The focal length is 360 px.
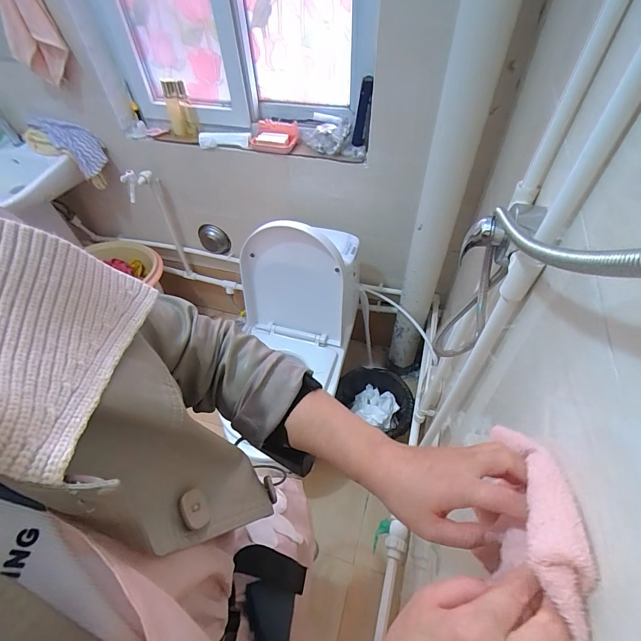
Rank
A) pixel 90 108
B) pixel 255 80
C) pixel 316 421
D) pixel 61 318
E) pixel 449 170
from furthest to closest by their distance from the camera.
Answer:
pixel 90 108
pixel 255 80
pixel 449 170
pixel 316 421
pixel 61 318

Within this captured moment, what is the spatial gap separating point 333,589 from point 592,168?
50.54 inches

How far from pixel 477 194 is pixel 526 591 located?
1.130 meters

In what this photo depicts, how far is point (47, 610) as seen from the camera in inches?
6.64

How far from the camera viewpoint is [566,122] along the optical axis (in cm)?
43.2

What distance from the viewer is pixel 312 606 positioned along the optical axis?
44.12 inches

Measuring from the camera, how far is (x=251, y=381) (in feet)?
1.165

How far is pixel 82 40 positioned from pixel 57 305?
1.354 m

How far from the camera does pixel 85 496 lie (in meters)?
0.171

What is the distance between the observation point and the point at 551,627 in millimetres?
204

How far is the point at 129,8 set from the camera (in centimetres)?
105.7

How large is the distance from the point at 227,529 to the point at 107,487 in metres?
0.132

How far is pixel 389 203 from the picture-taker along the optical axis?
1.209 meters

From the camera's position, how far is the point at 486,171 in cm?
107.5

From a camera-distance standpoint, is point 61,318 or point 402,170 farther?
point 402,170

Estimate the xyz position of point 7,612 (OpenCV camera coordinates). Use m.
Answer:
(-0.136, 0.127, 0.157)

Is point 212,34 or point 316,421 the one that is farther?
point 212,34

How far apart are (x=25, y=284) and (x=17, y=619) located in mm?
158

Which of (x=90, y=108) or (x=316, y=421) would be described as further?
(x=90, y=108)

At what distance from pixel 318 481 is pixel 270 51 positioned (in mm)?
1418

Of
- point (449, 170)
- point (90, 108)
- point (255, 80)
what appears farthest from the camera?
point (90, 108)

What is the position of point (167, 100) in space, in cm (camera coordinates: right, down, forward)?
(-50.6, -72.8, 120.1)

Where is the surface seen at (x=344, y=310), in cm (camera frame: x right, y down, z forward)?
(7.9, -3.2, 119.9)
